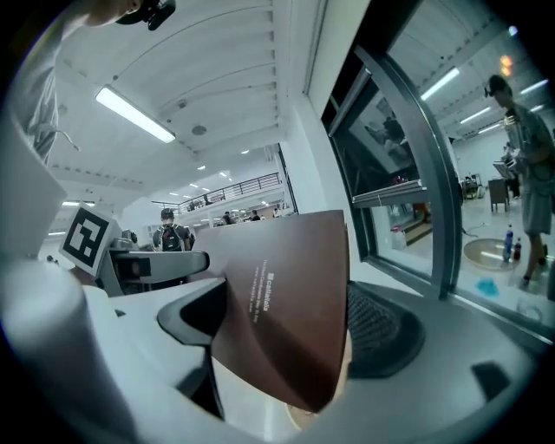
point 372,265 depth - 110.0 centimetres
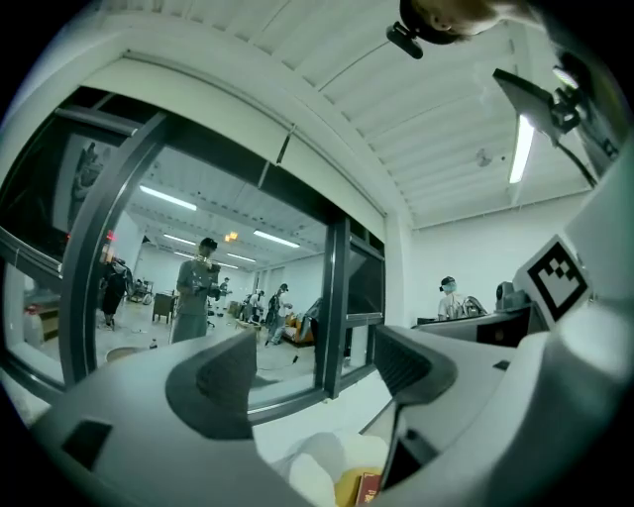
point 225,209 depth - 272.6 centimetres
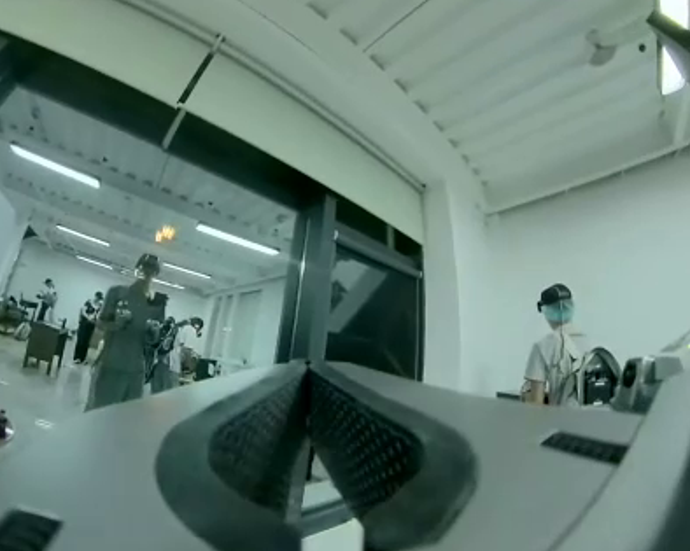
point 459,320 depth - 156.2 centimetres
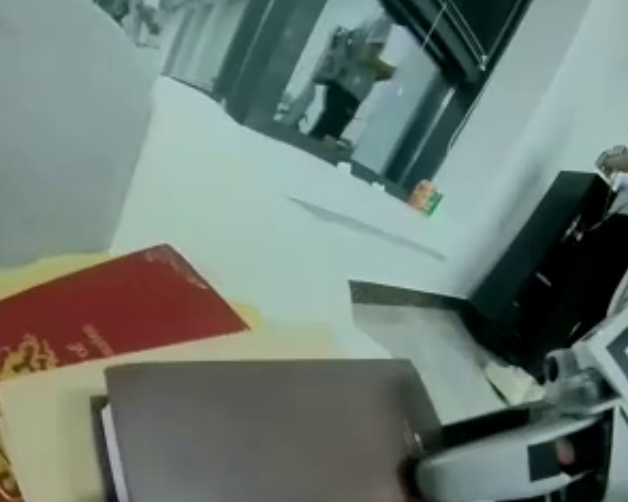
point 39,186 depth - 24.7 centimetres
